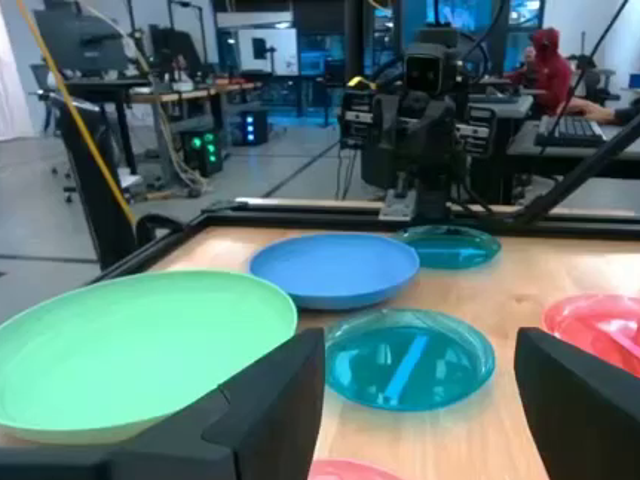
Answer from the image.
the teal plate at pixel x=410, y=358 vs the green plate at pixel x=116, y=351 gripper proximity: The teal plate
